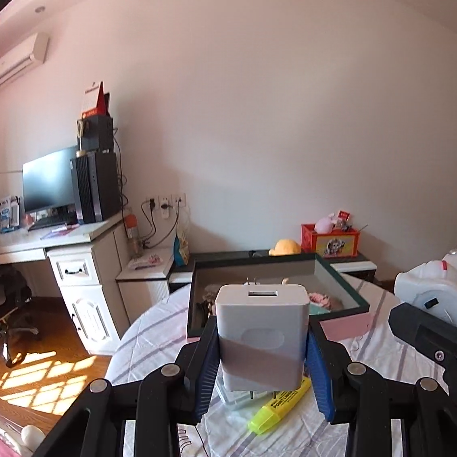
Q: A list sorted from nearest to farthest from the camera puts the white charger at (262, 321) before the yellow highlighter at (276, 410). Is that order wrong or correct?
A: Correct.
Q: If a point cloud filter discards everything beyond a cutoff distance, which of the white charger at (262, 321) or the yellow highlighter at (276, 410) could survive while the other is cut?
A: The white charger.
